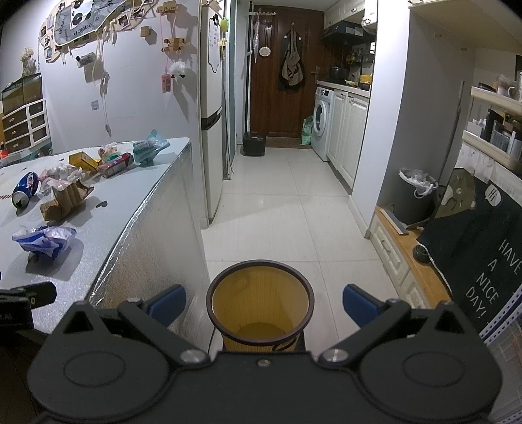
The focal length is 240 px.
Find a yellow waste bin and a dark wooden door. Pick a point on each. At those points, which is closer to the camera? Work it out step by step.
Yellow waste bin: at (259, 302), depth ~ 70.4 cm
Dark wooden door: at (277, 82), depth ~ 282.9 cm
Comparison: 70.4 < 282.9
Answer: yellow waste bin
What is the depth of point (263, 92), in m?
2.905
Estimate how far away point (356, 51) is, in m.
2.329
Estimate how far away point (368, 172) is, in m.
1.536
